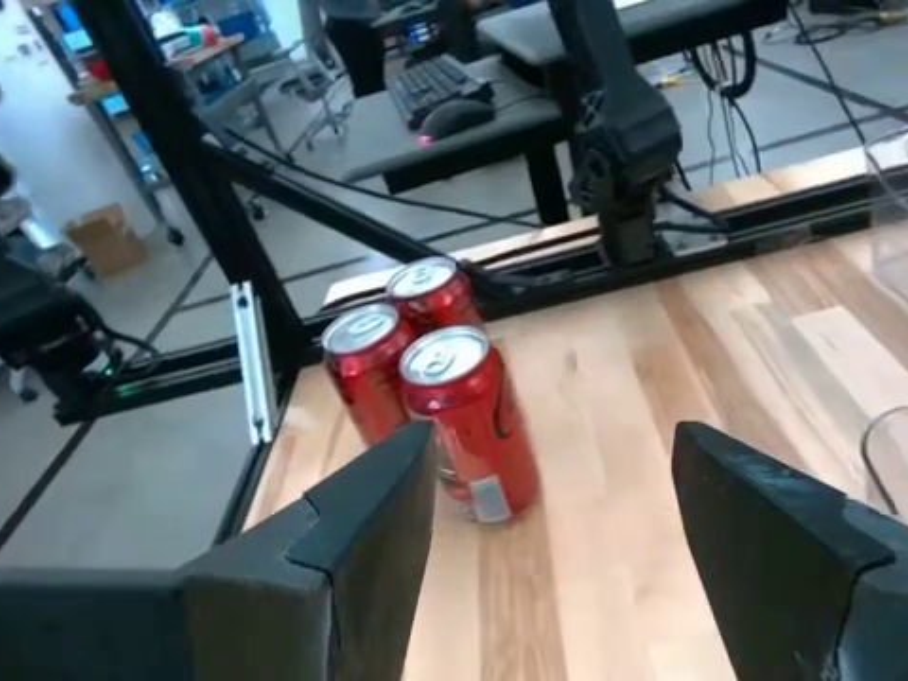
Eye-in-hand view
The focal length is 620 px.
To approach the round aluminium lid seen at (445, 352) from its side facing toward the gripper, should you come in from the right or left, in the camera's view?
Right

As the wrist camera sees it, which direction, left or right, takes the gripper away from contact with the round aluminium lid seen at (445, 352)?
Right

